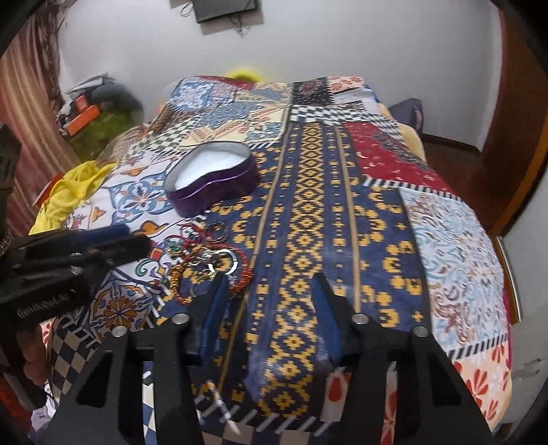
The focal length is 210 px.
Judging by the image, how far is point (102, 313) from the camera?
12.6 centimetres

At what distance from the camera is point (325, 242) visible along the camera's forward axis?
0.487ft

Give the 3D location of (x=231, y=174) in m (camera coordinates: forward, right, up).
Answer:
(0.193, -0.033, 0.049)

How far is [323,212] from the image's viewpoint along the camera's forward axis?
0.554 feet

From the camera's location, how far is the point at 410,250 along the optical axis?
0.419ft

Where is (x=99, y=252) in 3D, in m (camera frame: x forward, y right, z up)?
(0.101, -0.104, -0.016)

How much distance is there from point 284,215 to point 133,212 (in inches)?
6.95

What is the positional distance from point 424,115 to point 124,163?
1.815 metres

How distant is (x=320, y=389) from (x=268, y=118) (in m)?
0.349

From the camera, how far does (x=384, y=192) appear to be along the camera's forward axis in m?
0.174

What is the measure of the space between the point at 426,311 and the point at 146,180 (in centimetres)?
33.1

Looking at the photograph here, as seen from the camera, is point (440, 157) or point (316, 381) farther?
point (440, 157)

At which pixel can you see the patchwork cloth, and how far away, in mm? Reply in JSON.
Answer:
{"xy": [376, 212], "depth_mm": 158}

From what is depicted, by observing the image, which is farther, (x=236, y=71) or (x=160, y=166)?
(x=236, y=71)

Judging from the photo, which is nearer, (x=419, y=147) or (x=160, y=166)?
(x=160, y=166)

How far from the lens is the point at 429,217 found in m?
0.149

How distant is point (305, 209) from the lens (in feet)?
0.578

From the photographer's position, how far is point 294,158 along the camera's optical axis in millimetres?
238
